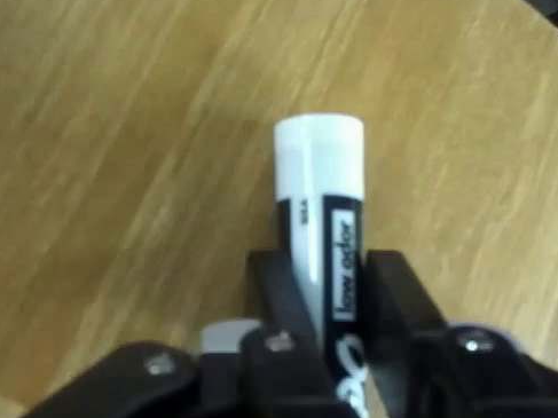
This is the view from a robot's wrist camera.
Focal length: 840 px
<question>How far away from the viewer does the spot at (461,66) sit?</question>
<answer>About 8.5in from the camera.</answer>
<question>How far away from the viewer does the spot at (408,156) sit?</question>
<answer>About 8.0in from the camera.</answer>
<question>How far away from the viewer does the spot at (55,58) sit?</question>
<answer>About 6.4in from the camera.</answer>
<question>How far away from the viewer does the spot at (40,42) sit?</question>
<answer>About 6.4in from the camera.</answer>
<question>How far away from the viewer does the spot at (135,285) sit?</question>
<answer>About 6.5in from the camera.</answer>
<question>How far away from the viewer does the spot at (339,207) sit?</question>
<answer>About 6.7in from the camera.</answer>
